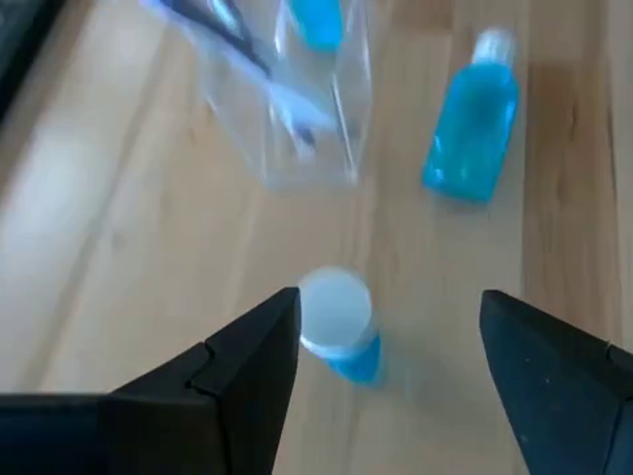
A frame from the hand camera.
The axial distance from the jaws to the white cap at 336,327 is 0.9 cm.
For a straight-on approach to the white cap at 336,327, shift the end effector 1.5 cm left and 0.9 cm down.
